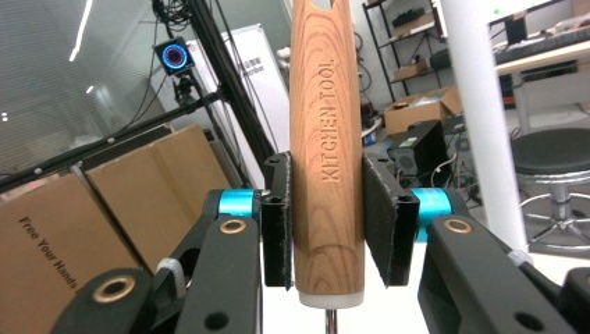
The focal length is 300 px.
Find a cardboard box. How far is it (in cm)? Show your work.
Pixel: (152, 184)
Endpoints: (118, 222), (214, 156)
Apparent size = sqrt((214 - 118)^2 + (222 - 156)^2) = 116 px
True size ≈ 72.7 cm
Distance from the camera = focal length * true size / apparent size = 300 * 72.7 / 116 = 188.0 cm
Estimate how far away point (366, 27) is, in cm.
305.1
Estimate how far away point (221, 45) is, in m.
1.401
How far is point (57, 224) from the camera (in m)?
1.589
